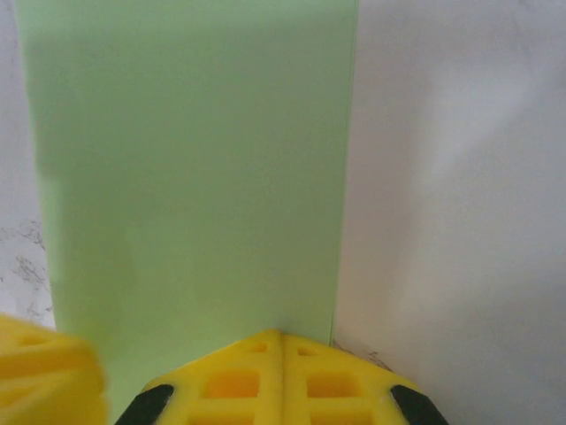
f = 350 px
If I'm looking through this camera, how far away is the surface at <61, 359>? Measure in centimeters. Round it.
The camera is separated from the surface at <61, 359> by 8 cm.

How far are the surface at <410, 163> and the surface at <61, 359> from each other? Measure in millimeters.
The surface at <410, 163> and the surface at <61, 359> sit about 86 mm from each other.

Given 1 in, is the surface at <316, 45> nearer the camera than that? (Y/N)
N

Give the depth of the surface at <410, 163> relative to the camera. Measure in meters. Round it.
Measured from the camera, the surface at <410, 163> is 0.06 m away.

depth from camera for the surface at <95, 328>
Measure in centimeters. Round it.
The surface at <95, 328> appears at a camera distance of 14 cm.

